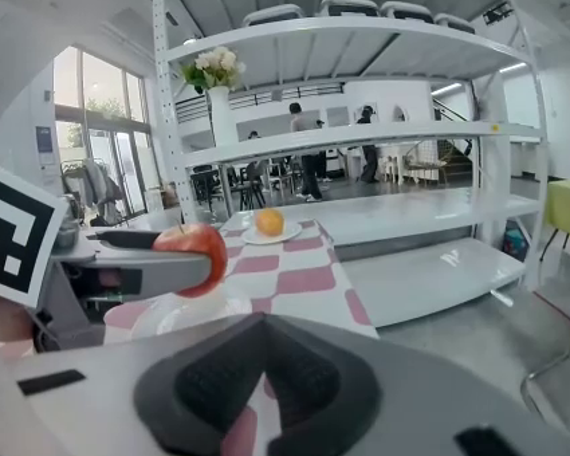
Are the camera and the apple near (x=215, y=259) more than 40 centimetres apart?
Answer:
No.
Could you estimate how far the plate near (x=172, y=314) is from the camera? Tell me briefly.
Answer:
Approximately 23 centimetres.
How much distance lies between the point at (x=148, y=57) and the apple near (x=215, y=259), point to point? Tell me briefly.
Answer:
About 664 centimetres.
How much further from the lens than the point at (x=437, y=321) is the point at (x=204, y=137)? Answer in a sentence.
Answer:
That's about 458 centimetres.
